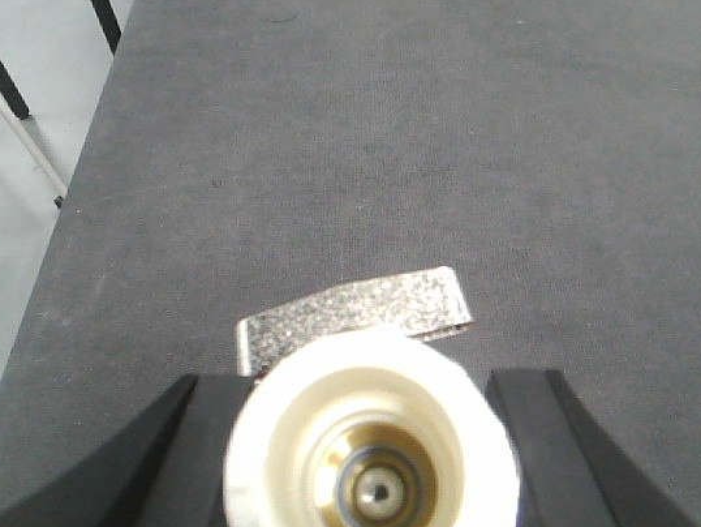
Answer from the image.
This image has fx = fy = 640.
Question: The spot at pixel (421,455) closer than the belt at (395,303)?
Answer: Yes.

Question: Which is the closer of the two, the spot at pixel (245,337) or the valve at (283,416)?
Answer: valve at (283,416)

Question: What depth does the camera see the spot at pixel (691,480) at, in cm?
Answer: 37.5

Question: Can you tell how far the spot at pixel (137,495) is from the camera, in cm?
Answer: 8.7

